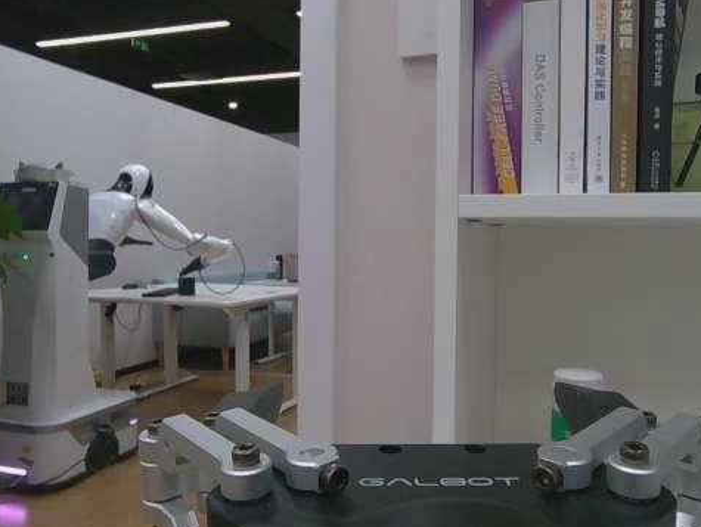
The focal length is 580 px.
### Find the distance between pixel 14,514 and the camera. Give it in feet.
7.3

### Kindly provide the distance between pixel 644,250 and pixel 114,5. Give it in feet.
24.2

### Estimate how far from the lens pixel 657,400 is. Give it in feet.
2.0

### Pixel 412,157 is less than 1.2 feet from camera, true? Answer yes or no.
No.

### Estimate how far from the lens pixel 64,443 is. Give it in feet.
7.9

